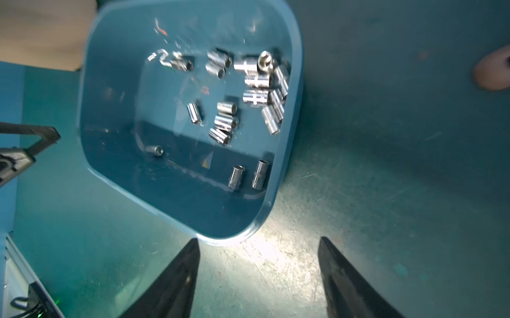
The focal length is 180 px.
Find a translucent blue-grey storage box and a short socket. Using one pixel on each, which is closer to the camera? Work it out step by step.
Translucent blue-grey storage box: pixel (135, 95), depth ≈ 25.2 cm
Short socket: pixel (236, 177), depth ≈ 18.7 cm
Comparison: 18.7 < 25.2
Closer: short socket
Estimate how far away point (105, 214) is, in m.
0.296
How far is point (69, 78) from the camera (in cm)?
34.5
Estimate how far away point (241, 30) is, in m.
0.159
